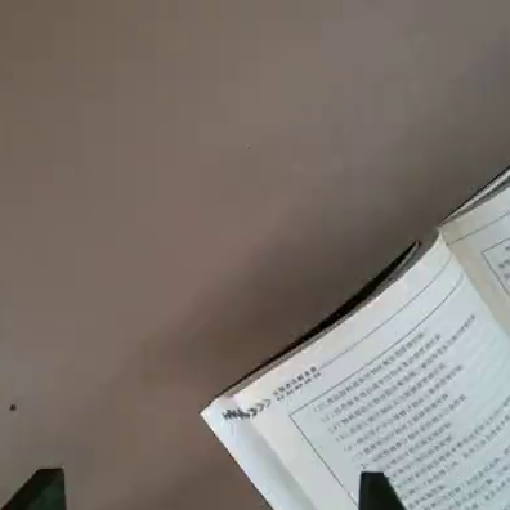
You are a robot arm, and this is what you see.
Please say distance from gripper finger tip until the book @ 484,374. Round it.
16 centimetres
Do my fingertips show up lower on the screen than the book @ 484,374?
yes
